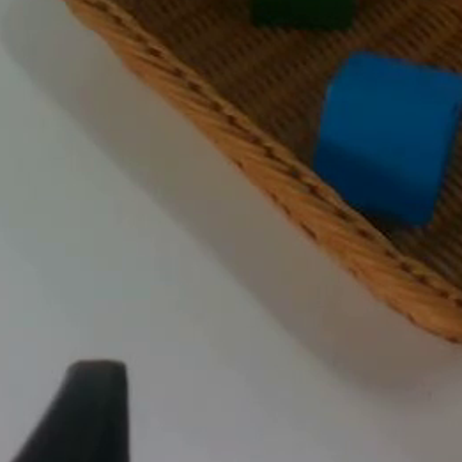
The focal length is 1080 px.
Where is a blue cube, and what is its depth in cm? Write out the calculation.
Position in the image: (392, 110)
Edge pixels: (323, 119), (448, 153)
Size in pixels = sqrt((448 - 323)^2 + (153 - 119)^2) = 130 px
Physical size ≈ 4.9 cm
Depth = focal length * physical size / size in pixels = 1080 * 4.9 / 130 = 40.7 cm
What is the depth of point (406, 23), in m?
0.537
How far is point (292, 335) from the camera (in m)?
0.439
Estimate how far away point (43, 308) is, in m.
0.452
